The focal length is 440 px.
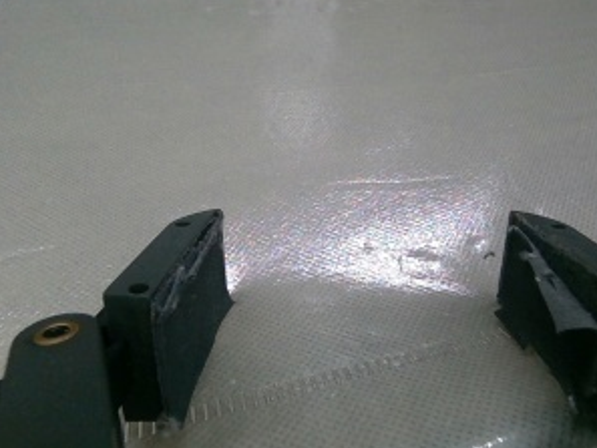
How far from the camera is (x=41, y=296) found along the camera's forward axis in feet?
0.396

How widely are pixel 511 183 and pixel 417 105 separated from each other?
6.7 centimetres

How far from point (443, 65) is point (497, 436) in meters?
0.209

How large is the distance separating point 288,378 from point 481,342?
43 millimetres

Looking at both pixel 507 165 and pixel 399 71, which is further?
pixel 399 71

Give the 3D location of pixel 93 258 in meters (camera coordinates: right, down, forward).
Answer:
(-0.062, 0.010, 0.136)

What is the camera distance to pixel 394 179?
0.162 meters

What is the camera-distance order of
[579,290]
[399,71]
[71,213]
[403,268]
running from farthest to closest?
[399,71] > [71,213] > [403,268] > [579,290]

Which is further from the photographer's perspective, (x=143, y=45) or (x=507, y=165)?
(x=143, y=45)

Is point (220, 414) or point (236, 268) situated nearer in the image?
point (220, 414)

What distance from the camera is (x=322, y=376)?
0.092m

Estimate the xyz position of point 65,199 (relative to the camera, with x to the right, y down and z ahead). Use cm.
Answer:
(-8.5, -0.9, 16.6)

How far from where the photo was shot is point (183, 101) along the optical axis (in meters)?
0.213

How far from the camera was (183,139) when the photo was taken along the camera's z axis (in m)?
0.191

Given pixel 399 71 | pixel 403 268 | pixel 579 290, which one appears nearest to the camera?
pixel 579 290

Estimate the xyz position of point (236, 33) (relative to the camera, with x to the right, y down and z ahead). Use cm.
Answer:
(-3.8, -11.8, 27.0)

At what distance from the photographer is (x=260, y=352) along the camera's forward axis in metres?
0.096

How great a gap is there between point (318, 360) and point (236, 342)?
0.062 ft

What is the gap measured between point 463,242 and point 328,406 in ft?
0.222

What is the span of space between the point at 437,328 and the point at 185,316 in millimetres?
55

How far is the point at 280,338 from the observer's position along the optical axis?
0.322 feet

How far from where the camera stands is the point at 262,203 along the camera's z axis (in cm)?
15.3

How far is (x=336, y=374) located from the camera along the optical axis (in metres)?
0.092
